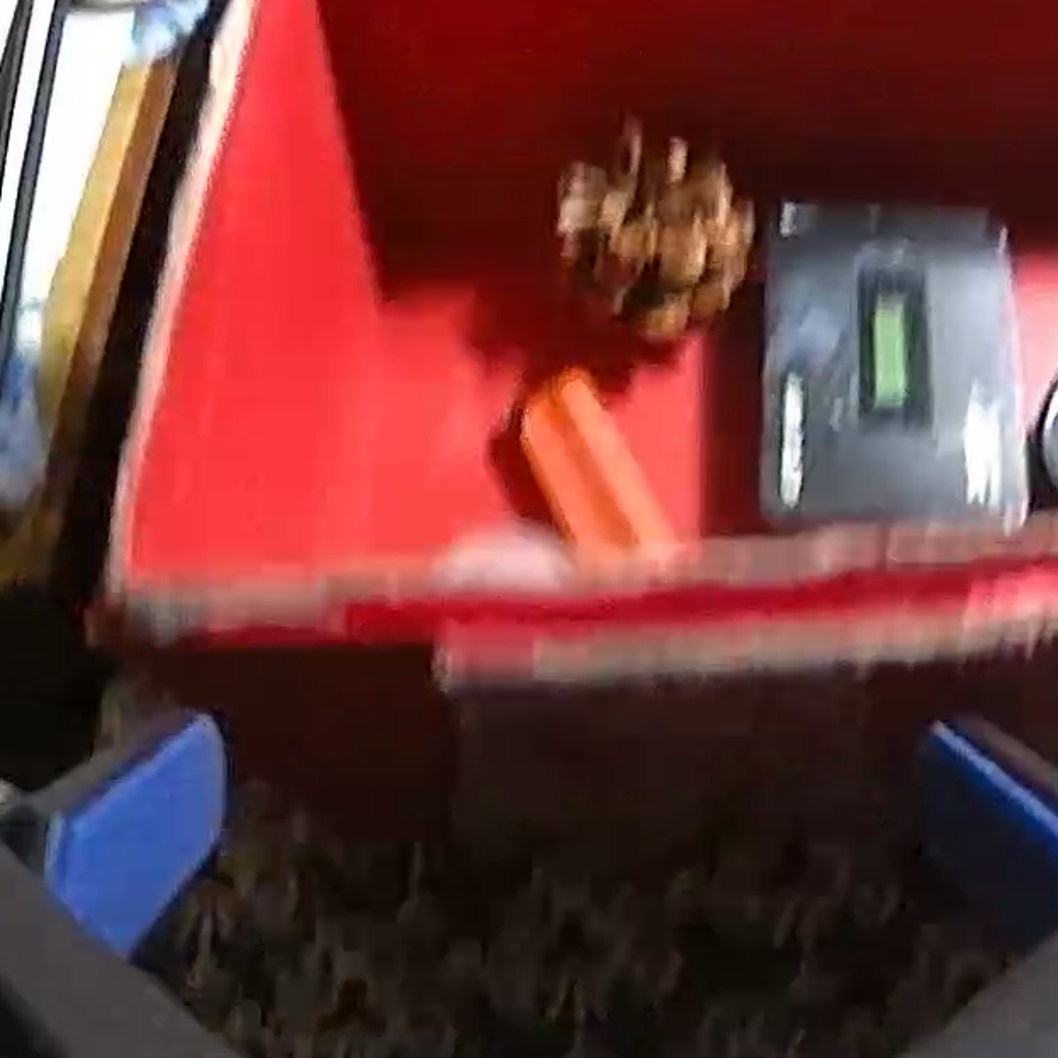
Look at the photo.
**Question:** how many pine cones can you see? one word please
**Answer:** one

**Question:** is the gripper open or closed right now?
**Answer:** it's open

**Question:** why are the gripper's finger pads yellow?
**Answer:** the finger pads are actually blue, not yellow.

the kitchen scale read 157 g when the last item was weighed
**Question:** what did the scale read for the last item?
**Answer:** 157 g

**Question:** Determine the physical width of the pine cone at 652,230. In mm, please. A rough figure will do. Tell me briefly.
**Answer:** I'd say 51 millimeters.

